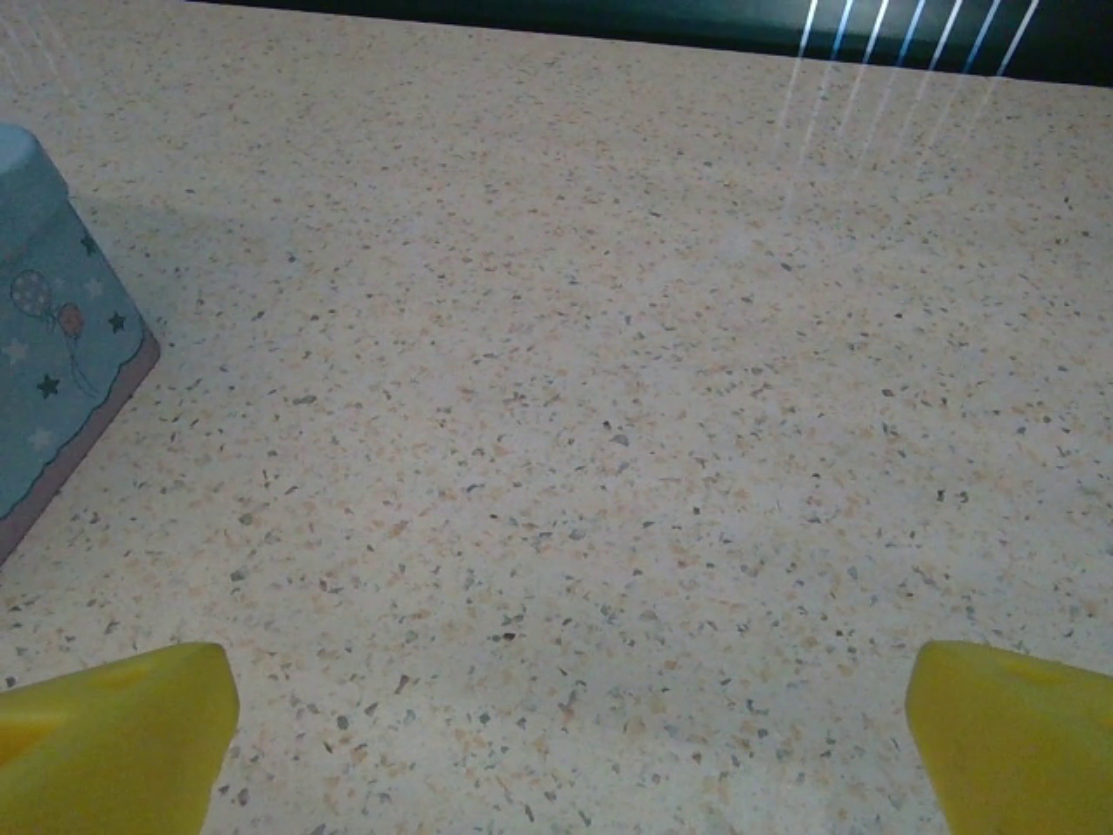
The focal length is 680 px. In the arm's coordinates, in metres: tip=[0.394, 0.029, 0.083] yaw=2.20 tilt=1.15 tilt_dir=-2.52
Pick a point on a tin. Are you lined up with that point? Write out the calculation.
Tin: pixel (53, 350)
Going straight down, the gripper lands at: (560, 794)
Gap right in the image ≈ -0.141 m
Gap up in the image ≈ 0.102 m
Image right, in the arm's axes = (cos(yaw), sin(yaw)) = (cos(2.20), sin(2.20)) = (-0.589, 0.808)
Image up, in the arm's axes = (-sin(yaw), cos(yaw)) = (-0.808, -0.589)
Move = gap right * image right + gap up * image up = -0.141 * (-0.589, 0.808) + 0.102 * (-0.808, -0.589) = (0.001, -0.174) m
New position = tip + move = (0.394, 0.029) + (0.001, -0.174) = (0.395, -0.145) m
Length of the move = sqrt(0.001^2 + (-0.174)^2) = 0.174 m
Lined up (within 0.02 m)? 0.174 >= 0.02, so no
